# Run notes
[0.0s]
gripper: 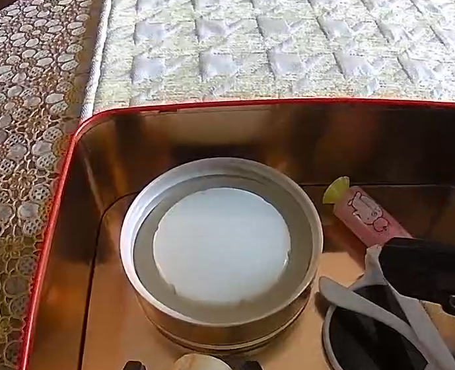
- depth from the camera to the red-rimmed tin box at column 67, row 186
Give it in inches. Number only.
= 6.6
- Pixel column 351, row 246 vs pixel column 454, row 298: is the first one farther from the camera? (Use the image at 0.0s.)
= yes
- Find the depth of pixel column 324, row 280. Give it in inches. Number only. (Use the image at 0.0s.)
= 7.4
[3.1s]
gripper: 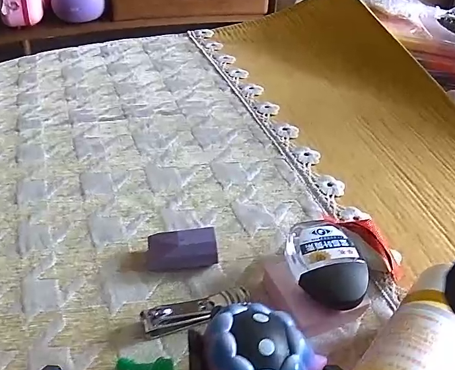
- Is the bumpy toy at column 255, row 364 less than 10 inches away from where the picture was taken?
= yes
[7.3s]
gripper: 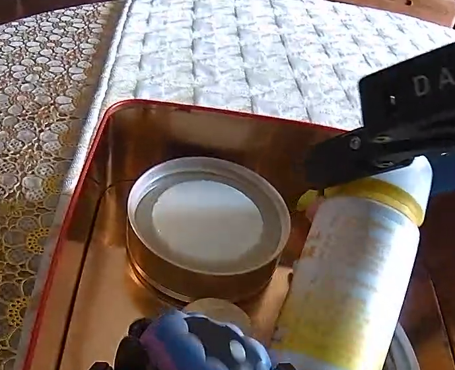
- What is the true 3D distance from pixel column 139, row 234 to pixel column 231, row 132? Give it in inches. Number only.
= 2.8
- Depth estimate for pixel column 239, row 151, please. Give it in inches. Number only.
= 10.0
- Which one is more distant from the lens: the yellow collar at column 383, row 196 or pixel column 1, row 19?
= pixel column 1, row 19
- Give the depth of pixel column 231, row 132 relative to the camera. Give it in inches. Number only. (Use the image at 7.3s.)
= 9.7
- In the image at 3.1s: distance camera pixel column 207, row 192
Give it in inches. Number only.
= 12.3
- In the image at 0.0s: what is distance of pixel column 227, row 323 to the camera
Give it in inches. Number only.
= 6.4
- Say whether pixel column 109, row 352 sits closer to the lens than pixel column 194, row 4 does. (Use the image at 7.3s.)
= yes
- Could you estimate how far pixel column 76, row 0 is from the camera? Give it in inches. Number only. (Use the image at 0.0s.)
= 15.4
